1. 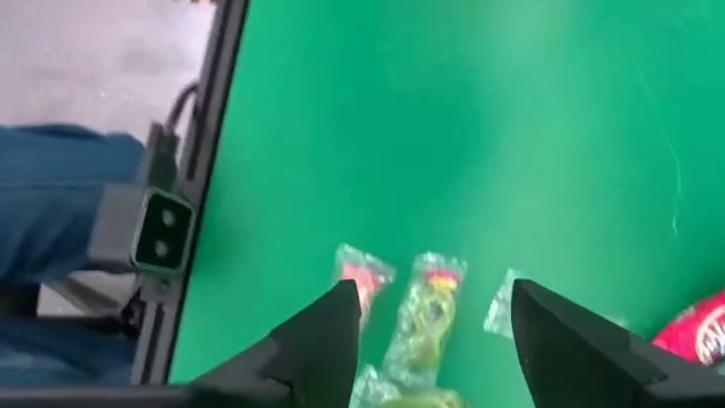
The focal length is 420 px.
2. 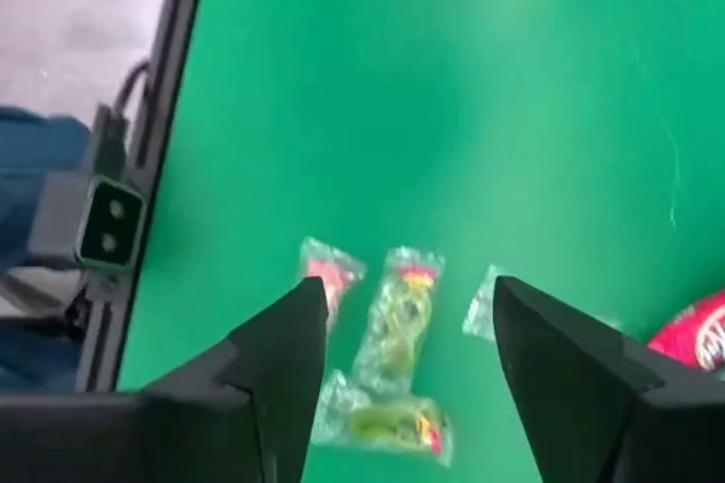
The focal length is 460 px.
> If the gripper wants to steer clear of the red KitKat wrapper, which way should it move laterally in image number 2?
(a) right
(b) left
(b) left
